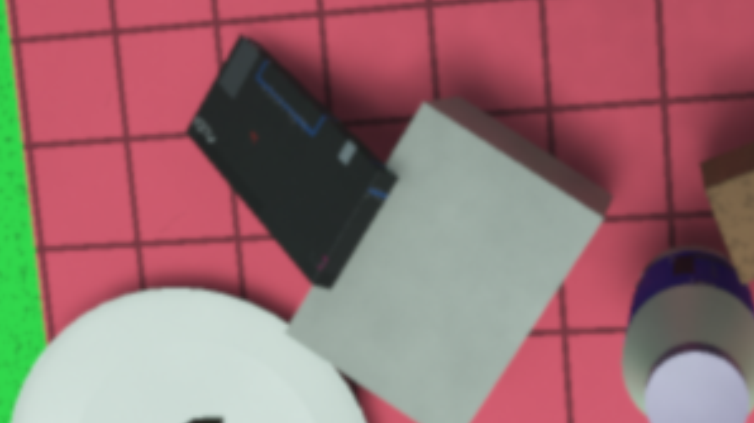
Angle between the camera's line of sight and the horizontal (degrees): 74 deg
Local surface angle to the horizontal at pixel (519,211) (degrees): 0 deg
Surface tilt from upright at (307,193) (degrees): 51 deg
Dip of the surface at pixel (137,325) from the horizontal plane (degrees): 21 deg
